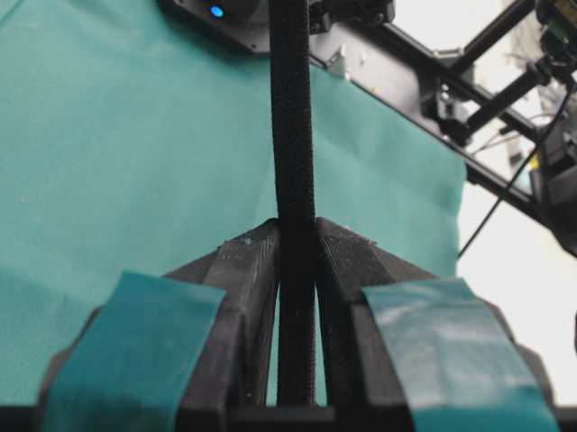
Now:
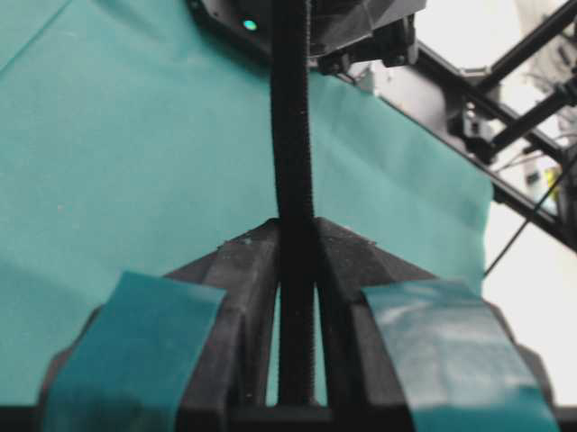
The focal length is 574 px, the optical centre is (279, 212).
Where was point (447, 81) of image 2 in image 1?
[421, 63]
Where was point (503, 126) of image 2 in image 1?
[477, 107]
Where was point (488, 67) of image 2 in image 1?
[461, 48]
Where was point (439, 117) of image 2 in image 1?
[413, 100]
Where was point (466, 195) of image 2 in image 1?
[440, 178]
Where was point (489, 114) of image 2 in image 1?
[464, 95]
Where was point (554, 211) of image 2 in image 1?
[529, 190]
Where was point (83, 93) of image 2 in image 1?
[45, 85]
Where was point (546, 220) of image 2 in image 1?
[519, 199]
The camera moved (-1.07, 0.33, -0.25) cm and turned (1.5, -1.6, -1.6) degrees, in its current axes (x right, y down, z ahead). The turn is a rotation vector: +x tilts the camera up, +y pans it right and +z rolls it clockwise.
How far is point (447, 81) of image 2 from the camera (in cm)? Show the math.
Match in image 1: (421, 63)
Lens distortion: small
With the camera's turn undone = (421, 63) rotated by (-1.5, 1.6, 1.6) degrees = (441, 82)
Parallax in x = 441 - 447 = -6 px, too small to triangulate
Estimated depth ≈ 94.6 cm
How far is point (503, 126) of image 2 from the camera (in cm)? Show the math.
Match in image 1: (477, 107)
Lens distortion: small
With the camera's turn undone = (477, 107) rotated by (-1.5, 1.6, 1.6) degrees = (497, 127)
Parallax in x = 497 - 503 = -6 px, too small to triangulate
Estimated depth ≈ 96.7 cm
